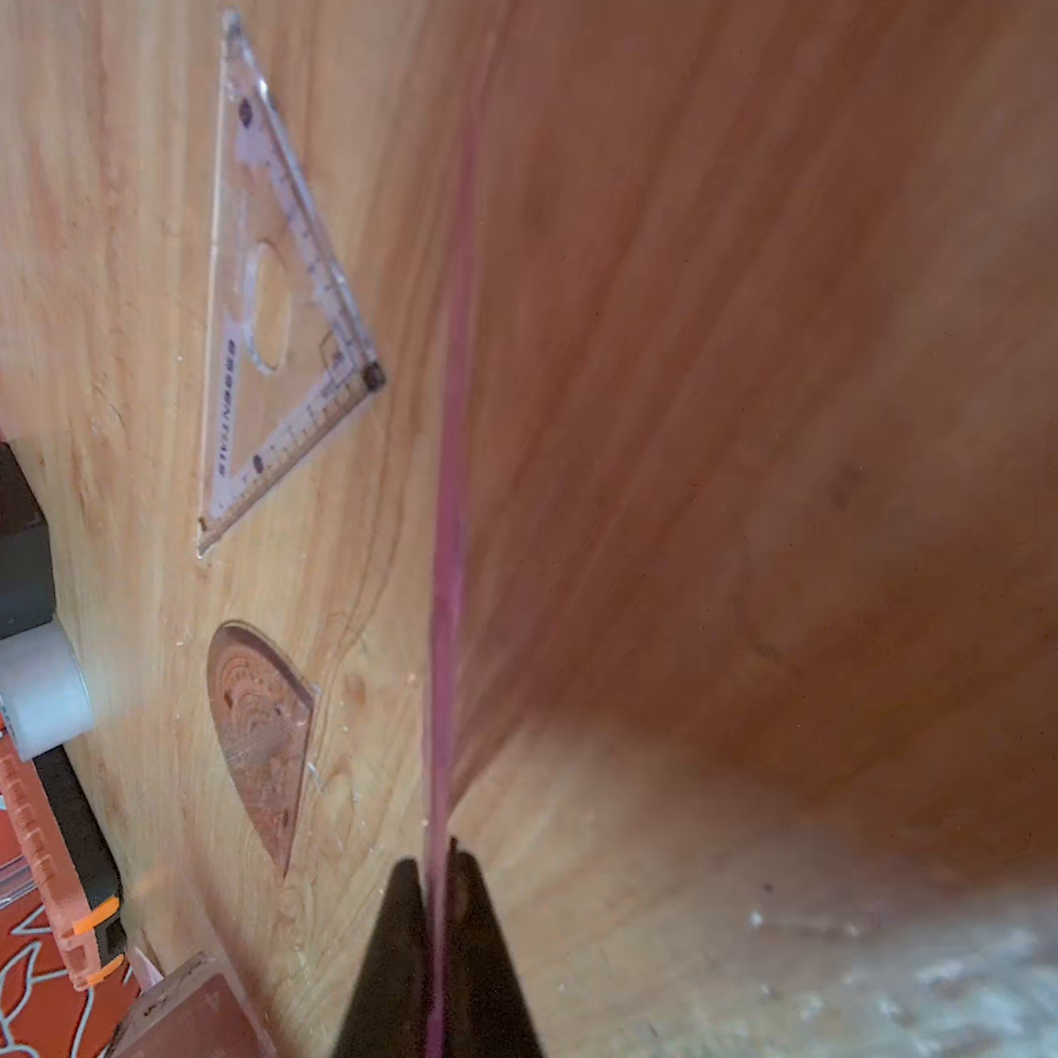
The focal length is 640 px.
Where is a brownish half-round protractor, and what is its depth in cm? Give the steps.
Pixel: (262, 733)
Edges: (245, 624), (292, 847)
Size in the image = √((292 − 245)² + (847 − 624)²) = 228 px
Actual size ≈ 7.5 cm
Depth = focal length × actual size ÷ size in the image = 640 × 7.5 ÷ 228 = 21.1 cm
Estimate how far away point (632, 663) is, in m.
0.087
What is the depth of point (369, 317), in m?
0.109
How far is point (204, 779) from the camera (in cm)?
27.8
